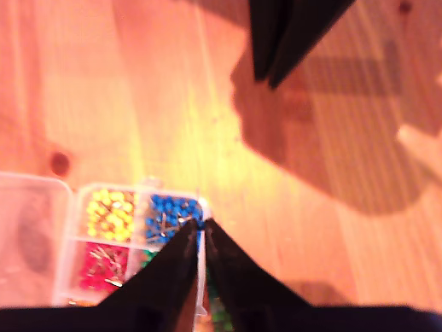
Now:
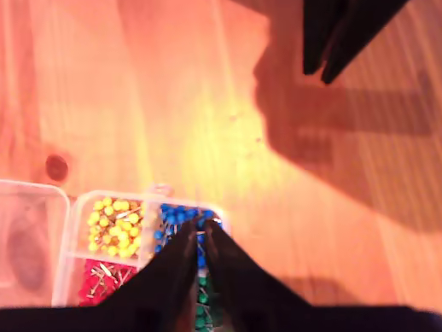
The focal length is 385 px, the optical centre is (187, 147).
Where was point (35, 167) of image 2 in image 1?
[41, 163]
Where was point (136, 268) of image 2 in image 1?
[129, 250]
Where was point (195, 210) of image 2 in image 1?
[181, 200]
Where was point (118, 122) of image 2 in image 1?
[114, 123]
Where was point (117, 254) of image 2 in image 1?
[113, 238]
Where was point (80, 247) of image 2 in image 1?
[81, 232]
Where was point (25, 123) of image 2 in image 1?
[31, 124]
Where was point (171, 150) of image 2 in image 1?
[161, 148]
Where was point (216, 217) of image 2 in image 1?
[199, 206]
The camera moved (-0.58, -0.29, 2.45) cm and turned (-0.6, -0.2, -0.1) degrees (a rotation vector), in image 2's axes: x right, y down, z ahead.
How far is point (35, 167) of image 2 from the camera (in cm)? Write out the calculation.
Same point in image 1: (41, 163)
Lens distortion: small
Without the rotation = (41, 163) rotated by (0.6, 0.2, 0.1) degrees = (43, 159)
Shift in x = 43 - 35 = 8 px, too small to triangulate
Depth by eye: about 18.6 cm
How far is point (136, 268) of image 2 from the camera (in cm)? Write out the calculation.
Same point in image 1: (129, 250)
Lens distortion: small
Without the rotation = (129, 250) rotated by (0.6, 0.2, 0.1) degrees = (130, 246)
Shift in y = 246 - 268 = -22 px
Pixels from centre = 246 - 147 = 99 px
Depth = (focal length * move down - pixels from centre * move ahead) / shift = (385 * (-0.29) - 99 * 2.45) / (-22) = (-111.65 - 242.55) / (-22) = -354.2 / (-22) = 16.1 cm
